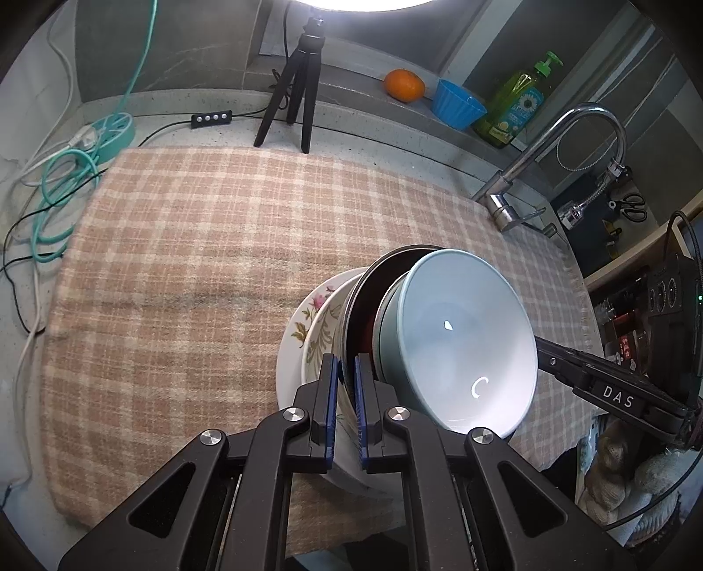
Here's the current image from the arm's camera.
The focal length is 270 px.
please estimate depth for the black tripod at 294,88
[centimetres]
30.8 cm

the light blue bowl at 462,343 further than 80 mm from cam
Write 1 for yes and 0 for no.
1

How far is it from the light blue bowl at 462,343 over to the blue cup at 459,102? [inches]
18.2 in

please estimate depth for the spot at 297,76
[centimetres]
28.3 cm

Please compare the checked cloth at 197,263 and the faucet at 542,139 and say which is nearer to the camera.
the checked cloth

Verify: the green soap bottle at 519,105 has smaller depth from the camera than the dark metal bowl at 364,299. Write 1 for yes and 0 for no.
0

